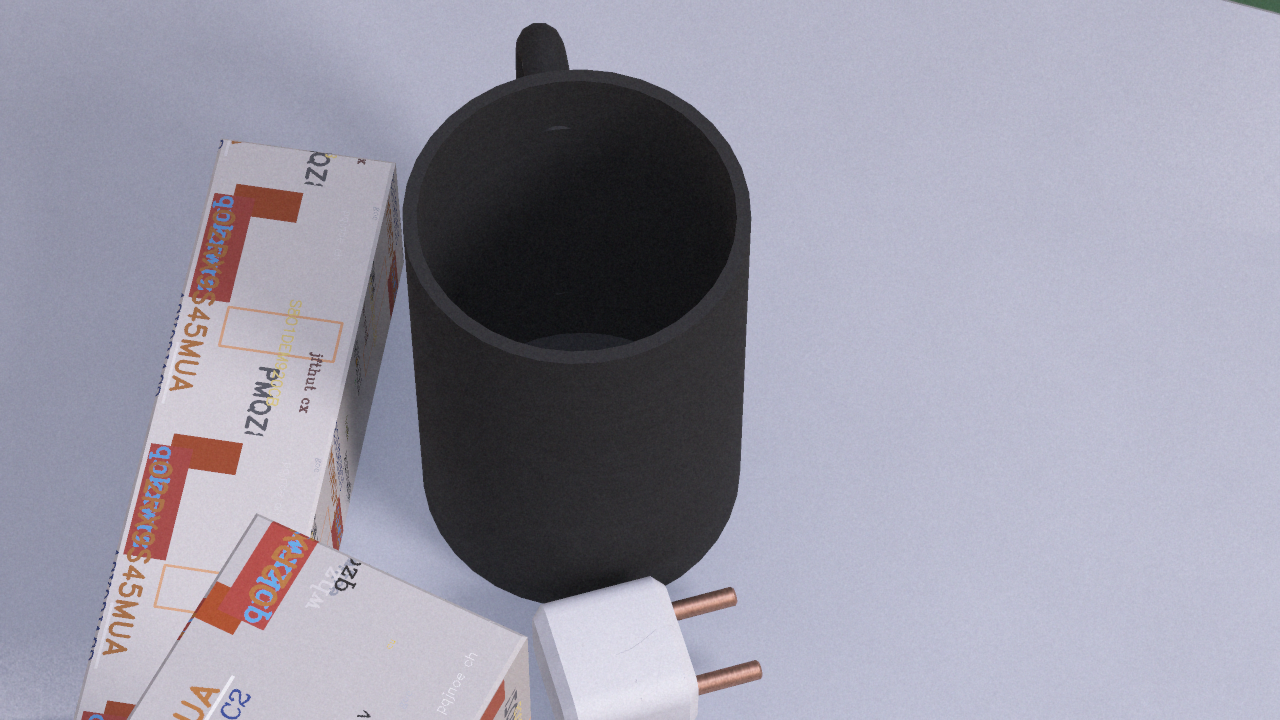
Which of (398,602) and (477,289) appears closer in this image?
(398,602)

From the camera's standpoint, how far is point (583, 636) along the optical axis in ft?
3.22

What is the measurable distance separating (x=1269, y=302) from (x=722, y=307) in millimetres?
179

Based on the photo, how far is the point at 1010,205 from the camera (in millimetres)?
1067

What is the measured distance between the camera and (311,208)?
39.88 inches

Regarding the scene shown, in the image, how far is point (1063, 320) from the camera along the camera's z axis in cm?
105.0

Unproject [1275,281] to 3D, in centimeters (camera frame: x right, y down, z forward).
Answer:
(14.9, -1.8, 105.6)

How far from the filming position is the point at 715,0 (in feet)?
3.60

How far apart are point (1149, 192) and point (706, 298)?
0.18 metres

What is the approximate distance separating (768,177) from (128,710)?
21.9 centimetres

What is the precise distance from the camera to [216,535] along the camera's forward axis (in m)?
0.97

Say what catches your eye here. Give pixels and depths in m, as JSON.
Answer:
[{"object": "plug", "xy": [627, 653], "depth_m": 0.980}]

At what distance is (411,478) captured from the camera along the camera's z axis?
1028 millimetres

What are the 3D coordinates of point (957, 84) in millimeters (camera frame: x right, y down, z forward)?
(77, -66, 1084)

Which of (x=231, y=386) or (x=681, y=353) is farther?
(x=231, y=386)

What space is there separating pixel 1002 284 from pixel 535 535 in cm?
14.1

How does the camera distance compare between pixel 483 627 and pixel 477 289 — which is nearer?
pixel 483 627

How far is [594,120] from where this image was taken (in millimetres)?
967
